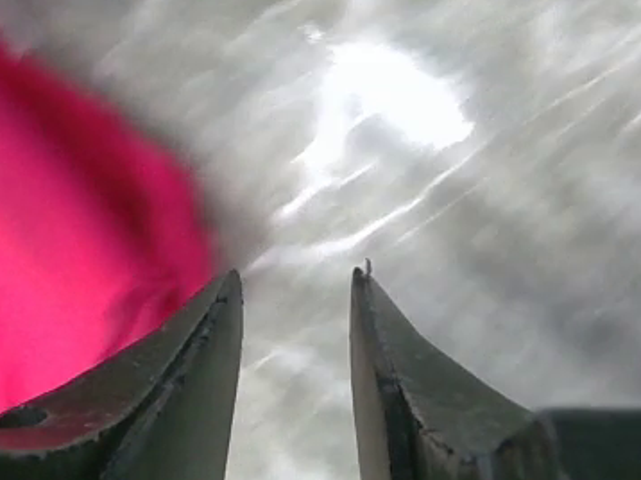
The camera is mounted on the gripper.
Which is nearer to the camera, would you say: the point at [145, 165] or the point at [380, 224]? the point at [380, 224]
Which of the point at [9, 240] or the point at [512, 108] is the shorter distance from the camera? the point at [512, 108]
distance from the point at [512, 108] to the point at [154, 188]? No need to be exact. 0.11 m
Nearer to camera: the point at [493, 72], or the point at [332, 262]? the point at [493, 72]
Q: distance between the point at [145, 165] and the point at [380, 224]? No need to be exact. 0.08 m
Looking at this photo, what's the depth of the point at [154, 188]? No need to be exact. 0.21 m
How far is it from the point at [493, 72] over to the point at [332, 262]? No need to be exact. 0.07 m
